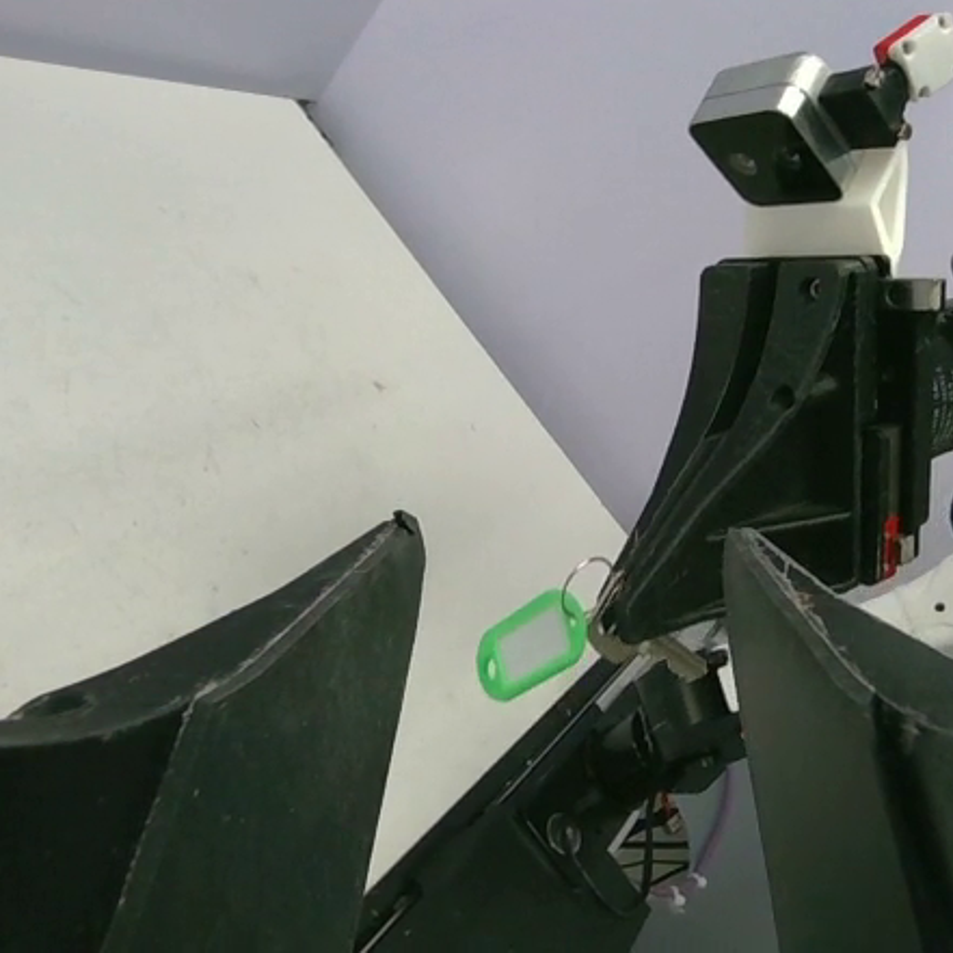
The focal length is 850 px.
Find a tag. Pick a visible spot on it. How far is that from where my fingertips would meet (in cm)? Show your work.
Where the fingertips would meet: at (567, 542), depth ≈ 14.9 cm
Tag: at (537, 645), depth ≈ 23.7 cm
Ahead = object depth − fingertip depth = 23.7 − 14.9 = 8.8 cm
Right of the fingertips ≈ -1.1 cm
Down from the fingertips ≈ 3.9 cm
Straight-line distance = √(ahead² + right² + down²) = √(8.8² + (-1.1)² + 3.9²) = 9.7 cm
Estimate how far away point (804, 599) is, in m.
0.106
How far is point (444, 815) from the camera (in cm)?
56.6
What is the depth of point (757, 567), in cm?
11.9
